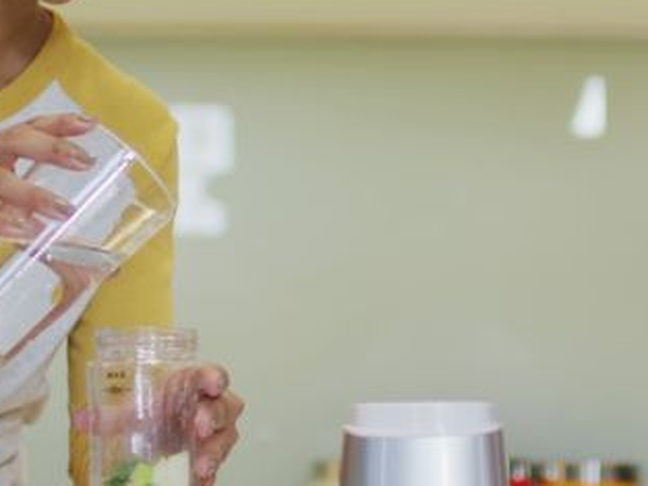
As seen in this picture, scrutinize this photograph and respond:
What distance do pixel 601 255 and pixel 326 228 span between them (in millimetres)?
378

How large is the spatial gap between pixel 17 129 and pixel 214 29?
1.89 metres

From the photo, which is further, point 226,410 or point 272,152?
point 272,152

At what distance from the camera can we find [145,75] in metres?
3.11

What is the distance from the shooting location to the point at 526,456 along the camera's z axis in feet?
10.0

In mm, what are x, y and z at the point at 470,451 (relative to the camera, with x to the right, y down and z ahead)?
(76, 108, 1170)

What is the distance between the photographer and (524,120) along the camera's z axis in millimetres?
3104

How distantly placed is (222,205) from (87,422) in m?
1.83

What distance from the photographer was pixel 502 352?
121 inches

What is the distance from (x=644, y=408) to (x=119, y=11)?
0.89m

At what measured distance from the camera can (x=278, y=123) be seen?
3.11 meters

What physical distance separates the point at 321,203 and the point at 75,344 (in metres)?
1.28

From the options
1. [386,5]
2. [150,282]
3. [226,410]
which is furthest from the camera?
[386,5]

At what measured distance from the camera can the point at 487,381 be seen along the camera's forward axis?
307 centimetres

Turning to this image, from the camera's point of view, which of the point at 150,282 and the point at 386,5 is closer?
the point at 150,282

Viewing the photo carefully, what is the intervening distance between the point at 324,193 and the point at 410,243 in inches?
5.4

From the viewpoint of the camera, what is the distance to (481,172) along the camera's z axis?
3.10 metres

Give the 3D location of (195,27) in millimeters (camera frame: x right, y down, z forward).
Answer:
(-172, -288, 3016)

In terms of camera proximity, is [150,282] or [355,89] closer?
[150,282]

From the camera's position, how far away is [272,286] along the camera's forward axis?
309 cm

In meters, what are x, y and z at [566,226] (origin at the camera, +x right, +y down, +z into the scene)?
(0.33, -0.02, 3.09)

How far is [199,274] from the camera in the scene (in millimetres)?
3096

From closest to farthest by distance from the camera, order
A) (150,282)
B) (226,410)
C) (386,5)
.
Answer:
1. (226,410)
2. (150,282)
3. (386,5)
